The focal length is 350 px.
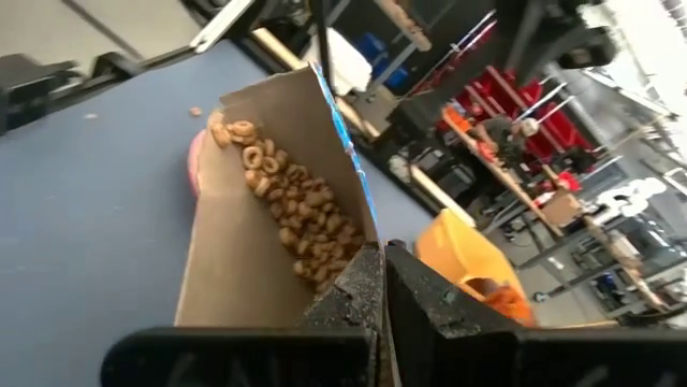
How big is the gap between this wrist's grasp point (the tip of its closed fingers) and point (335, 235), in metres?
0.034

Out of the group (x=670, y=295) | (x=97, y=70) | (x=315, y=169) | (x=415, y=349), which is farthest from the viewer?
(x=670, y=295)

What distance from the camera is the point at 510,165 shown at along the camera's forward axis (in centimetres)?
332.2

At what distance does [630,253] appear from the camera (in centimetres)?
337.4

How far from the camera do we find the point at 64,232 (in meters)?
0.241

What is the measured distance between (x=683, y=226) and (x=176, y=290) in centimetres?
599.8

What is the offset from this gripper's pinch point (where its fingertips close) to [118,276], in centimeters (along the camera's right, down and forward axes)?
(-17.4, 4.0, 13.8)

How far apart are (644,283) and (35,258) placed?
6.033m

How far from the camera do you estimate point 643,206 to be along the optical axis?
3.024 m

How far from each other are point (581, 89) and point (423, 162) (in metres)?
2.907

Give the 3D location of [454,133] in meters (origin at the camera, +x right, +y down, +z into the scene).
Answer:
(0.981, -0.546, 3.086)

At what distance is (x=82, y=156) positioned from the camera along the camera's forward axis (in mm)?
284

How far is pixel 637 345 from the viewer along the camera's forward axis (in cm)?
3.4

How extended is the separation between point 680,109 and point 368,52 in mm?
3833

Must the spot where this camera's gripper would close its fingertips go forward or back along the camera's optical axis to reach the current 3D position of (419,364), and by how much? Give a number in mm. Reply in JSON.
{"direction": "back", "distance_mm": 41}

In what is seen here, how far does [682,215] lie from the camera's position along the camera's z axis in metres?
4.340

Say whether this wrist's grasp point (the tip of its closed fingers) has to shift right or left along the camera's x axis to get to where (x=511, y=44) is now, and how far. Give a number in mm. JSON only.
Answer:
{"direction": "right", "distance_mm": 141}

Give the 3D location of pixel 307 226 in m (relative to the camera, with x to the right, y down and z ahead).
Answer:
(-0.016, 0.013, 0.145)

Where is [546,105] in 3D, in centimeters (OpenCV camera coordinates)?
(253.3, -111.6, 430.3)

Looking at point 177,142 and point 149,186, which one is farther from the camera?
point 177,142

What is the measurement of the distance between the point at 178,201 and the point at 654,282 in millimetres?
5988

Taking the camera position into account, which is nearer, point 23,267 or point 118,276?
point 23,267

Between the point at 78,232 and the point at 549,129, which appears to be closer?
the point at 78,232

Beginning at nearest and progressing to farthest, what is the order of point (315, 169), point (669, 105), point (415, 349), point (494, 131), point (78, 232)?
point (415, 349)
point (315, 169)
point (78, 232)
point (494, 131)
point (669, 105)

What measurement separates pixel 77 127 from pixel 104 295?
0.516 feet

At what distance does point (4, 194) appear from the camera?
230 millimetres

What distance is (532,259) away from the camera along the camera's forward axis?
346.8 cm
